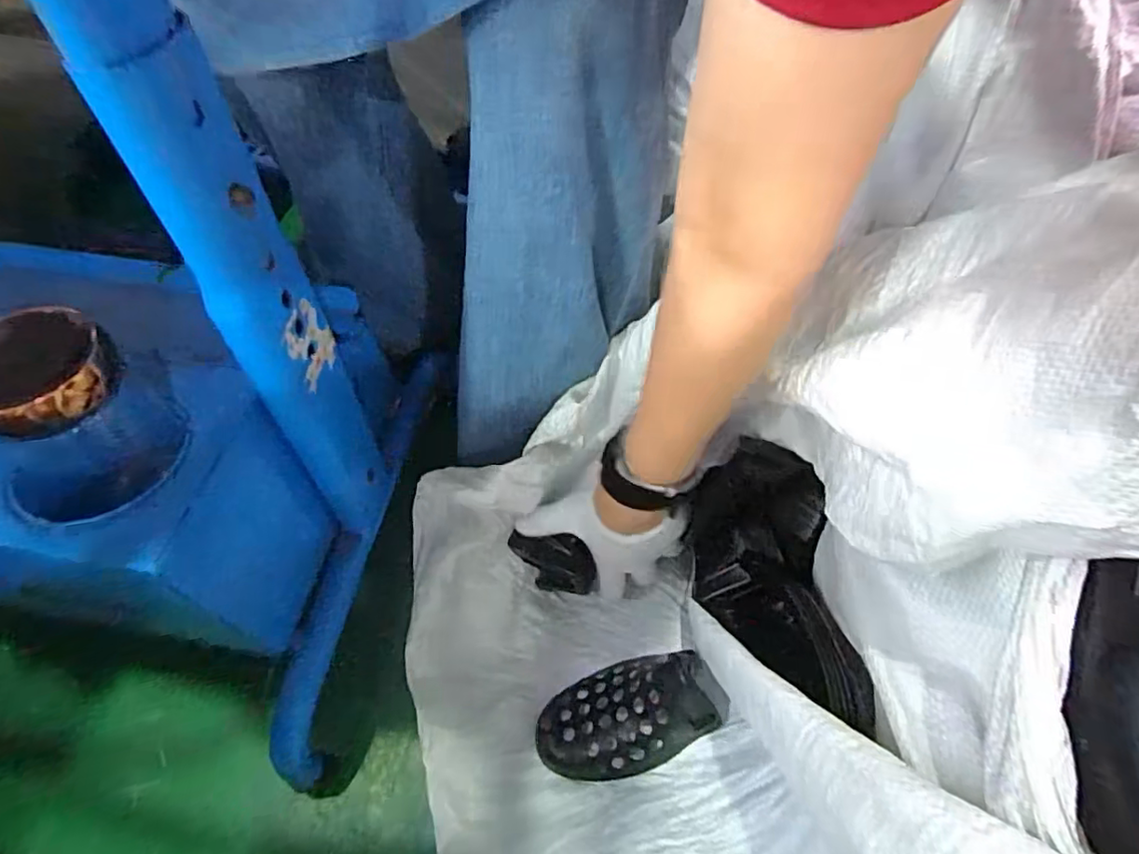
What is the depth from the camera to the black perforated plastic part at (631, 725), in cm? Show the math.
Edges: (541, 761), (712, 676)
Physical span across the line of sight ≈ 14.9 cm
Apparent span = √((712 - 541)² + (761 - 676)²) = 191 px
Focal length ≈ 590 px
Depth = focal length × physical span / apparent span = 590 × 14.9 / 191 = 46.0 cm
